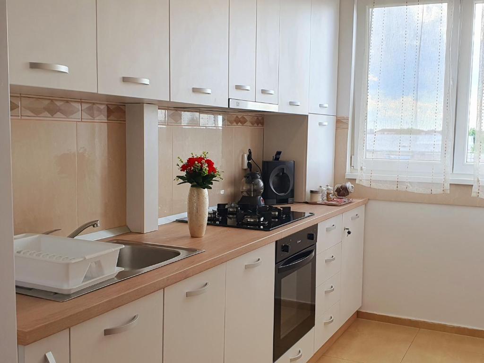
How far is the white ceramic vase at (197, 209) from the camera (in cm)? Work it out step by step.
Edges: (199, 187), (195, 237)
Physical span: about 21.9 cm
Span in pixels = sqrt((199 - 195)^2 + (237 - 187)^2) = 50 px
Focal length: about 530 px
Distance = focal length * physical span / span in pixels = 530 * 21.9 / 50 = 232.1 cm
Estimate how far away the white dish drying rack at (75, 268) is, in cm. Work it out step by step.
Edges: (14, 256), (120, 270)
Physical span: about 30.7 cm
Span in pixels = sqrt((120 - 14)^2 + (270 - 256)^2) = 107 px
Distance = focal length * physical span / span in pixels = 530 * 30.7 / 107 = 152.1 cm
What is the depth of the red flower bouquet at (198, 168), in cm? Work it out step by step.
Edges: (174, 179), (222, 179)
Physical span: about 21.0 cm
Span in pixels = 222 - 174 = 48 px
Distance = focal length * physical span / span in pixels = 530 * 21.0 / 48 = 231.9 cm
